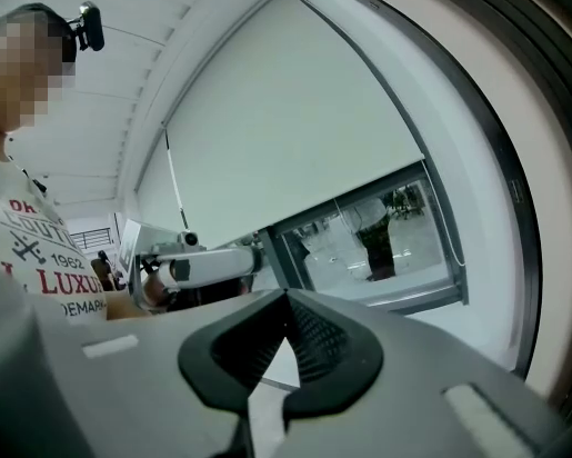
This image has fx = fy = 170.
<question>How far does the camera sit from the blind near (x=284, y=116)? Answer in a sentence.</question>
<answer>The depth is 0.737 m.</answer>
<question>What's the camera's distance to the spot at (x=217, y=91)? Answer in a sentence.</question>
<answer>That's 0.909 m.</answer>
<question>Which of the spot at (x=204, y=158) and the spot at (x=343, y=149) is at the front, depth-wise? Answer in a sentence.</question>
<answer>The spot at (x=343, y=149) is the nearer one.</answer>
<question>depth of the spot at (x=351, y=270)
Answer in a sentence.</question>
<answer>I'd estimate 0.920 m.</answer>
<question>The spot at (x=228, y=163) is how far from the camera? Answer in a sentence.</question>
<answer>The camera is 0.987 m from the spot at (x=228, y=163).</answer>
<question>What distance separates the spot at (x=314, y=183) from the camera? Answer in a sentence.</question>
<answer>It's 0.751 m away.</answer>
